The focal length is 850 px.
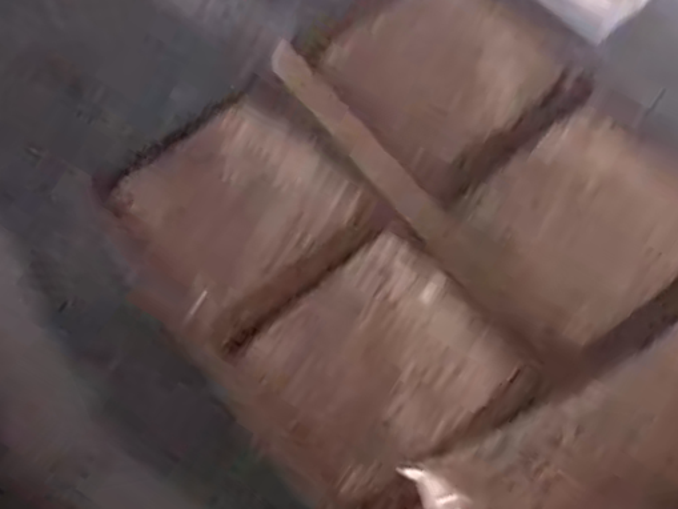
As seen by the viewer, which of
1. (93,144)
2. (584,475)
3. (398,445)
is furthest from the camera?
(93,144)

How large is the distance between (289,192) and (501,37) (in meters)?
0.249

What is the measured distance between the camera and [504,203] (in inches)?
29.72

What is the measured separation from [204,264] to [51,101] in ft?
4.597

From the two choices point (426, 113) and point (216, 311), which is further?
point (426, 113)

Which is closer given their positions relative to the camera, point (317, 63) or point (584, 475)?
point (584, 475)

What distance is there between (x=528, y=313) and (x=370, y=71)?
272 millimetres

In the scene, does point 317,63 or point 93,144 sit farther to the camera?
point 93,144

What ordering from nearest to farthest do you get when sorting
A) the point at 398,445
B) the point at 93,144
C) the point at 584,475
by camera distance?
the point at 584,475 → the point at 398,445 → the point at 93,144

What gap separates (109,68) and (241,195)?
1.348 metres

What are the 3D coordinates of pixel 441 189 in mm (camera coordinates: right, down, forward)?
(92, -58, 766)

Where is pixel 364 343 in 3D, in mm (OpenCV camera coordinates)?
(21, 75, 726)

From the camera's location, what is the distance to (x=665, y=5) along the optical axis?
74.02 inches

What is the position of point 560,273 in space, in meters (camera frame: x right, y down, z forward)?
(0.188, 0.016, 0.731)

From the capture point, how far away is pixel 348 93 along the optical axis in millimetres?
796

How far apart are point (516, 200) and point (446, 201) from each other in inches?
2.38

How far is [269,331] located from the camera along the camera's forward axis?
728 millimetres

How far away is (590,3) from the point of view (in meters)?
1.805

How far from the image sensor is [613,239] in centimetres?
74.2

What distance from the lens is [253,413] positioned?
702mm

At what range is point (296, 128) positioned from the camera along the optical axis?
0.793 metres

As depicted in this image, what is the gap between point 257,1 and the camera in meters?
2.207

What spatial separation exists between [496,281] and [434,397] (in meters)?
0.112
